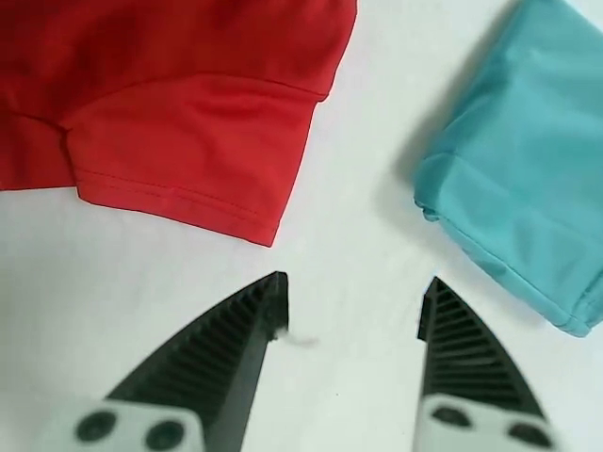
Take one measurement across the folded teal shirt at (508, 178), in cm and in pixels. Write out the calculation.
Real size ≈ 14.8 cm
Opposite edges: (508, 19), (508, 290)
Apparent size = 290 − 19 = 271 px
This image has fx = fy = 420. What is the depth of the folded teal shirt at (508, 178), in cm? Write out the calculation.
Depth = focal length × real size ÷ apparent size = 420 × 14.8 ÷ 271 = 22.9 cm
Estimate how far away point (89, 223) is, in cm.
23.4
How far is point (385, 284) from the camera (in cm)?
25.8
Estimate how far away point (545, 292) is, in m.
0.242
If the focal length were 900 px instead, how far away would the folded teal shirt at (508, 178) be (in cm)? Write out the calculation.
Depth = focal length × real size ÷ apparent size = 900 × 14.8 ÷ 271 = 49.2 cm
